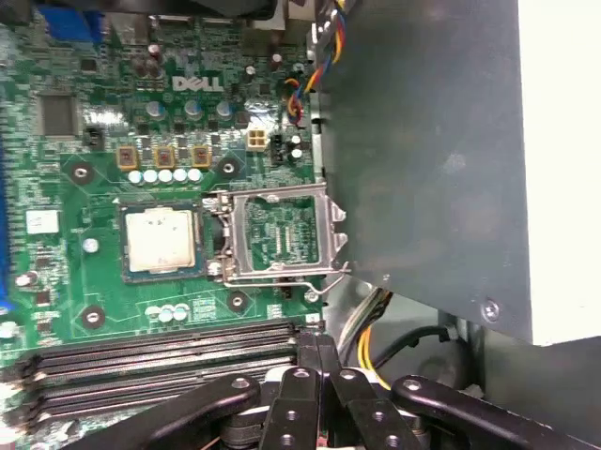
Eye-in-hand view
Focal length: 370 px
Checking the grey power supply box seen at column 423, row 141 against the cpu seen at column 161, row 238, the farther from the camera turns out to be the cpu.
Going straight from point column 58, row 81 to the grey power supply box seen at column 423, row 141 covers 18.1 cm.
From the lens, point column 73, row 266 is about 19.1 cm away.
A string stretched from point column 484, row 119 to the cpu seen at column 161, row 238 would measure 15.9 cm.
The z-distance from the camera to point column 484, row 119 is 9.8 cm.
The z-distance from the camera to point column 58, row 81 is 18.7 cm.
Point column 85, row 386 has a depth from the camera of 18.9 cm.
